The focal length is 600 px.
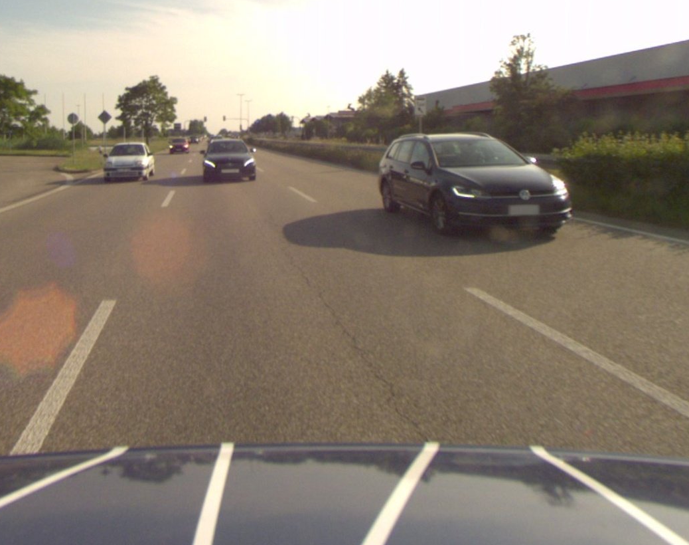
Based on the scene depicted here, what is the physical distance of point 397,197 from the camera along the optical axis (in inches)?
433

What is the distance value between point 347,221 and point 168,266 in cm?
455

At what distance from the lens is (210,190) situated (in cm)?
1781

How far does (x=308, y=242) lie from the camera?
9481 millimetres

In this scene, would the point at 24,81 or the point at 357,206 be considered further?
the point at 24,81

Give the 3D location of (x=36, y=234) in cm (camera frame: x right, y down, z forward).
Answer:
(-563, -59, 1023)

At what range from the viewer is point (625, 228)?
10.6 m

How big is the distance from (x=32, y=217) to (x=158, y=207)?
9.51ft

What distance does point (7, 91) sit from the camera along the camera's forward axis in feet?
185

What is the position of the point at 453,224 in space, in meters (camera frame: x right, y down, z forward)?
(1.76, -0.90, 11.25)

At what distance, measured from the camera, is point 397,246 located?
9.19 meters

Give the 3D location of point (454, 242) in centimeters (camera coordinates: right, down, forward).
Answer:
(151, -51, 967)

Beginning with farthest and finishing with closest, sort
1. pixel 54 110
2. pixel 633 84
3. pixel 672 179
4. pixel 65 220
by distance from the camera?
pixel 54 110
pixel 633 84
pixel 65 220
pixel 672 179

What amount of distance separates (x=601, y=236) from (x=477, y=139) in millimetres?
60189

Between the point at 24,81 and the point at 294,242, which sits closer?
the point at 294,242

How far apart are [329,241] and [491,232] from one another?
2633 mm

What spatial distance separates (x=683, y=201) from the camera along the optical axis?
35.2 feet

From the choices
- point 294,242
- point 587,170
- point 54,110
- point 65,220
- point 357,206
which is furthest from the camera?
point 54,110

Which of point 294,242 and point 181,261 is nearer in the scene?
point 181,261

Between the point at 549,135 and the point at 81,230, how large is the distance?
50037mm

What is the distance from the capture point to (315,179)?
2155cm

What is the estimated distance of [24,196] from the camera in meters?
17.1

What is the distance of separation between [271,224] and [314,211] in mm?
1883
